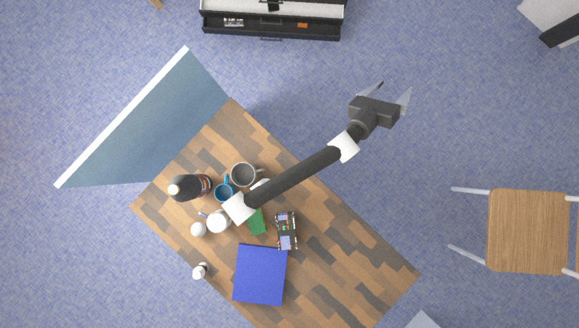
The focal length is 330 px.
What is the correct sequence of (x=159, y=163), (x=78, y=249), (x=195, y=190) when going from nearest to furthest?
(x=195, y=190) < (x=159, y=163) < (x=78, y=249)

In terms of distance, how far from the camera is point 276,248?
1.252m

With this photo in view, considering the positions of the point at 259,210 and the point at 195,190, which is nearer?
the point at 195,190

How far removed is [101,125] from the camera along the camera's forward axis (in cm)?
222.3

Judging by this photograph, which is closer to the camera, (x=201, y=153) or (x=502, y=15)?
(x=201, y=153)

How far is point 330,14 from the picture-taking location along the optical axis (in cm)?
205.8

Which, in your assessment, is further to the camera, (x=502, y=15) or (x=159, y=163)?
(x=502, y=15)

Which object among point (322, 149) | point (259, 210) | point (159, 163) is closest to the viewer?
point (322, 149)

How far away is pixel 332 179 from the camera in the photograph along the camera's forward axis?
2208mm

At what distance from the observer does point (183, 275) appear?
2.199 m

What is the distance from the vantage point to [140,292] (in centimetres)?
219.8

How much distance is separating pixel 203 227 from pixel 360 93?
0.743 meters

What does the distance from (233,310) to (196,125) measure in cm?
129.2

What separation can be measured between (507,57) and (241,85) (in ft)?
5.913

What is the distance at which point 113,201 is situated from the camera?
2.212 m

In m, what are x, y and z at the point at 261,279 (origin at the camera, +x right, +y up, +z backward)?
(-0.104, -0.436, -1.243)

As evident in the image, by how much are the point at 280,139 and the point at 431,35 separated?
4.056 feet

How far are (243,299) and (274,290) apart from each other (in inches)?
4.74

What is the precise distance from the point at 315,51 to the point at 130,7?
4.252 ft

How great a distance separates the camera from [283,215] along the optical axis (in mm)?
1195

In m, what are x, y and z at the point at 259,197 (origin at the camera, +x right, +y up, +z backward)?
(-0.071, -0.079, -0.771)

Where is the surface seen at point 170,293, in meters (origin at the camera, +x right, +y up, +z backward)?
(-0.794, -0.862, -2.197)

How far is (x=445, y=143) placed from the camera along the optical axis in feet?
7.247
